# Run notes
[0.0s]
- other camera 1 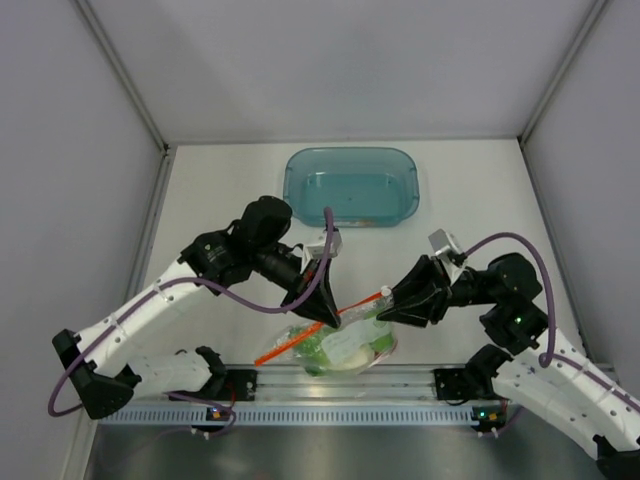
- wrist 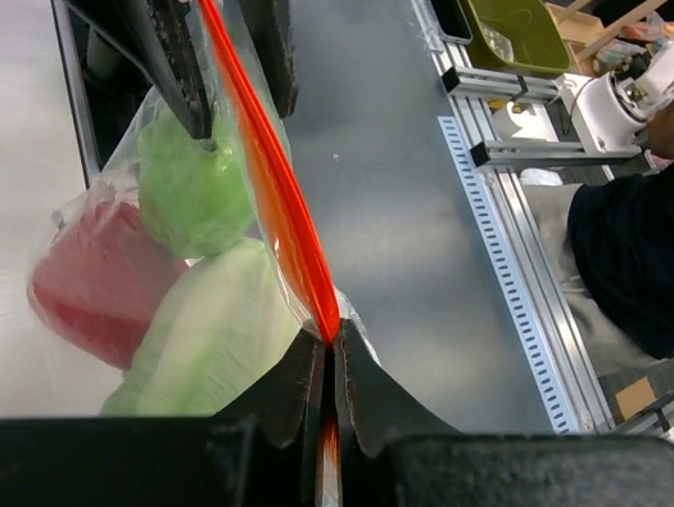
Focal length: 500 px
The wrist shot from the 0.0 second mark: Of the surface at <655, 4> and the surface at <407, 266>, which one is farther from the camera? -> The surface at <655, 4>
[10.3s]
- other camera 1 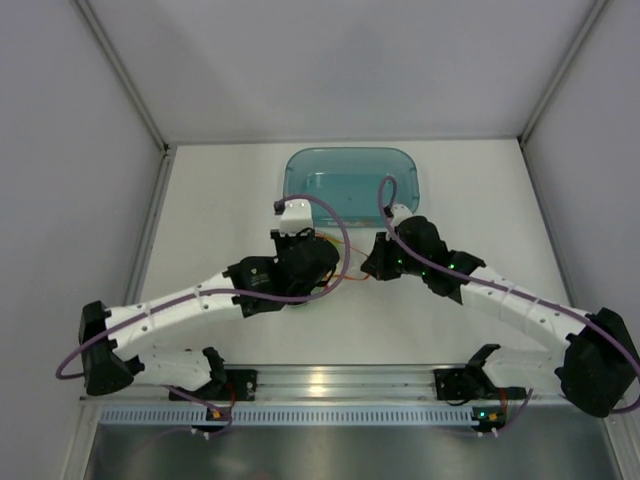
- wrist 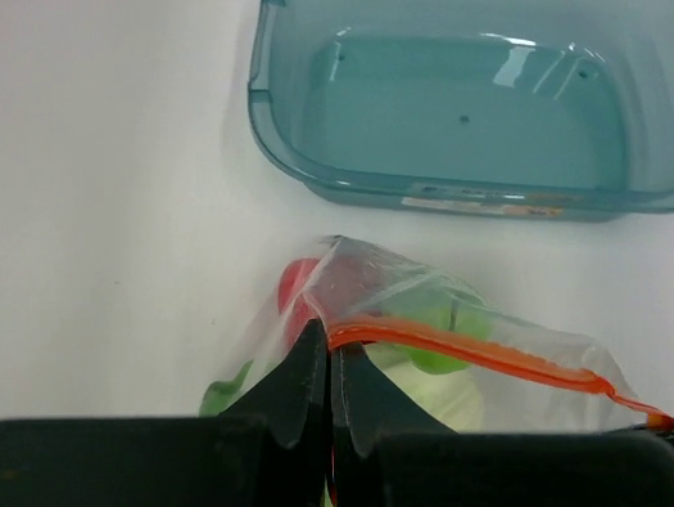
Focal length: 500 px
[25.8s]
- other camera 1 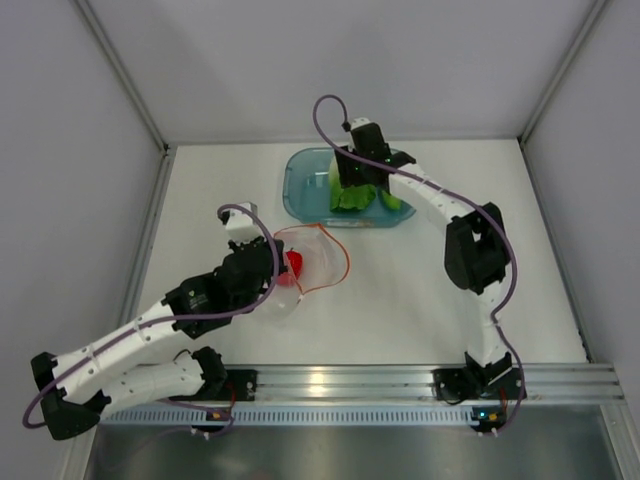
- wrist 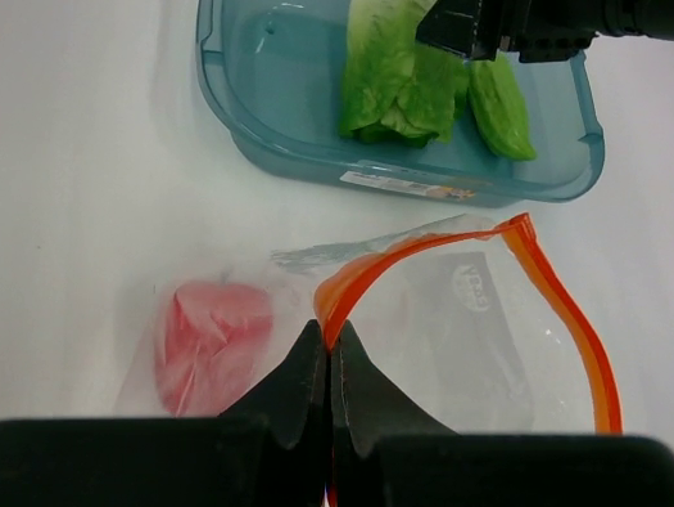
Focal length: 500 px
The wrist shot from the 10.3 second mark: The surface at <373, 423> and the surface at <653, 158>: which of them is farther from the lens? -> The surface at <653, 158>
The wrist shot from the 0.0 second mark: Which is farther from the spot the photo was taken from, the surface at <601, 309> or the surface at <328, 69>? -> The surface at <601, 309>
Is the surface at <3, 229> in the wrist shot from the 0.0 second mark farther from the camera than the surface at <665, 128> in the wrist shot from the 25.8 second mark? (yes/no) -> No
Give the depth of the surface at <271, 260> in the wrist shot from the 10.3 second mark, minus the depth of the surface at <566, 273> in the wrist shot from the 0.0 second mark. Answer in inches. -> -22.9 inches
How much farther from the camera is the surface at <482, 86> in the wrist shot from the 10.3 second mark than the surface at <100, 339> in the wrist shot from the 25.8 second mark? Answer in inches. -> 5.4 inches
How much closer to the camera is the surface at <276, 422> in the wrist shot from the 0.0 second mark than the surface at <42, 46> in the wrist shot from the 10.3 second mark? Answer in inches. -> 16.1 inches
